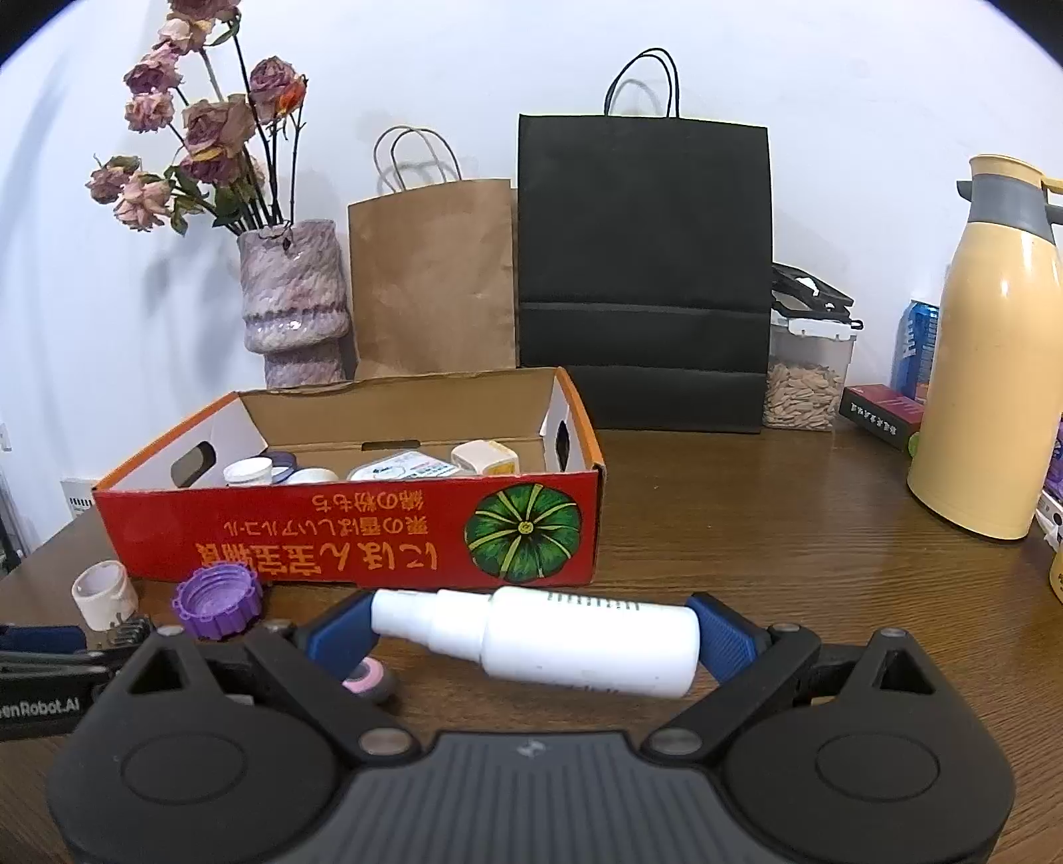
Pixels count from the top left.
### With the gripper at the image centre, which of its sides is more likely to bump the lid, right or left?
left

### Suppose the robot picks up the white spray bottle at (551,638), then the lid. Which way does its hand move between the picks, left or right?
left

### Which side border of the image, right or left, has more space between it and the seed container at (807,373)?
left

